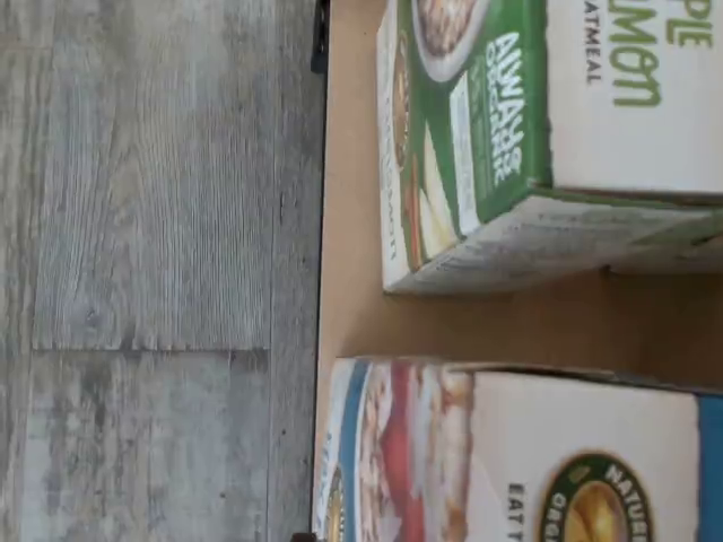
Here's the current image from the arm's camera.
**Question:** What's the distance to the green-and-white carton @ [510, 134] from the camera position in m?
**Answer:** 0.134

**Question:** From where this photo was taken, how far away is the bottom shelf @ [350, 282] in m?
**Answer:** 0.324

**Question:** camera to the spot at [58, 53] distance pls
I need it in m.
**Answer:** 0.408

**Question:** What's the as-the-crow-flies distance from the spot at [665, 224] to the green-and-white carton @ [510, 134] in m?
**Answer:** 0.041

**Question:** How far does the camera sit from the spot at [627, 501] in m?
**Answer:** 0.119

